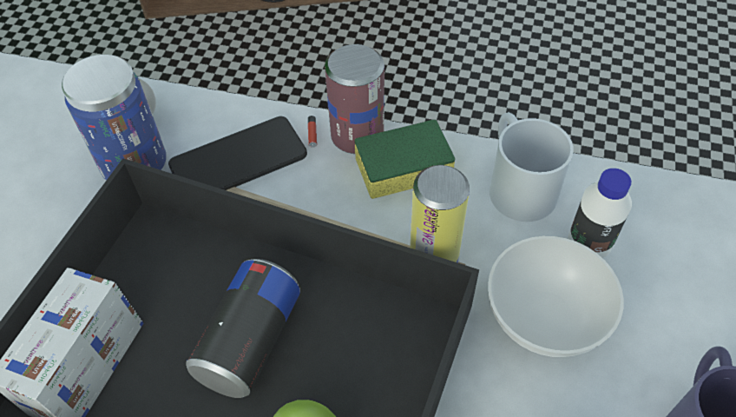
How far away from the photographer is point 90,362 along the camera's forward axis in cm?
67.5

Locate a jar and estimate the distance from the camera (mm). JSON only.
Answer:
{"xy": [112, 113], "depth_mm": 758}

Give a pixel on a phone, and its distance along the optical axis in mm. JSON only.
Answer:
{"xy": [242, 155], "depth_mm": 872}

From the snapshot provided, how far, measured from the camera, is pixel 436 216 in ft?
2.220

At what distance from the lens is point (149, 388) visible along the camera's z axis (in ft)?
2.318

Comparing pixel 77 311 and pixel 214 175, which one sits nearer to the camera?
pixel 77 311

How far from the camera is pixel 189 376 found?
71.3cm

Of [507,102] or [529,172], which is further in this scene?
[507,102]

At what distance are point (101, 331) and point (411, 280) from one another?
0.306 meters

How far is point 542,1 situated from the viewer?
6.675 ft

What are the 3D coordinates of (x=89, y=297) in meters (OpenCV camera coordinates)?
(-0.259, 0.083, 0.673)

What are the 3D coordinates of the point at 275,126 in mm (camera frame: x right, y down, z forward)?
(-115, -102, 899)

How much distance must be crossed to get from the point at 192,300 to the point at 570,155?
0.427 m

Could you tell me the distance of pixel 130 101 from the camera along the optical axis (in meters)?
0.767

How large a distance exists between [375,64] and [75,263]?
0.381 m

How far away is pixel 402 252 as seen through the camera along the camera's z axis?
0.712 metres

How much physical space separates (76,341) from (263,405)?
181mm

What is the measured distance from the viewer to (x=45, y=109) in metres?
0.934

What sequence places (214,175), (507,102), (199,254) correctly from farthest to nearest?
(507,102)
(214,175)
(199,254)
